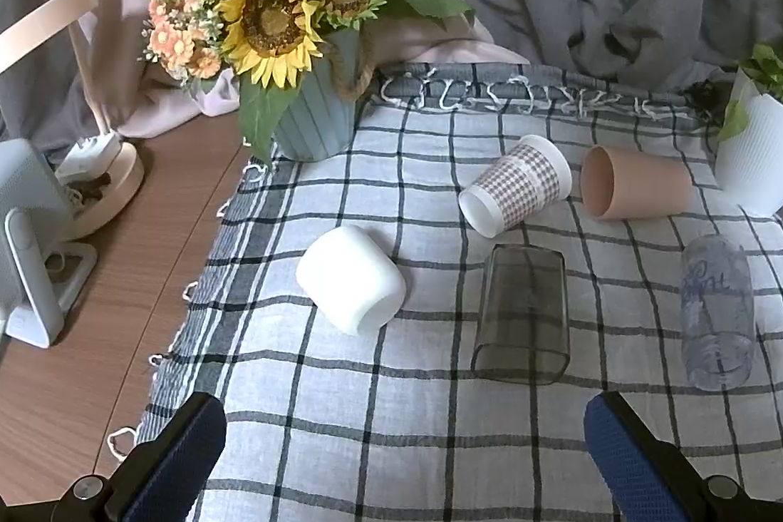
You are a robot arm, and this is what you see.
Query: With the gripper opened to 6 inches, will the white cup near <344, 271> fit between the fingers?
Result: Yes.
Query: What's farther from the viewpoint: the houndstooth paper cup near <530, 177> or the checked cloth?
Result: houndstooth paper cup
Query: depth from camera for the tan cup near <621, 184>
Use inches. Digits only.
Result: 14.3
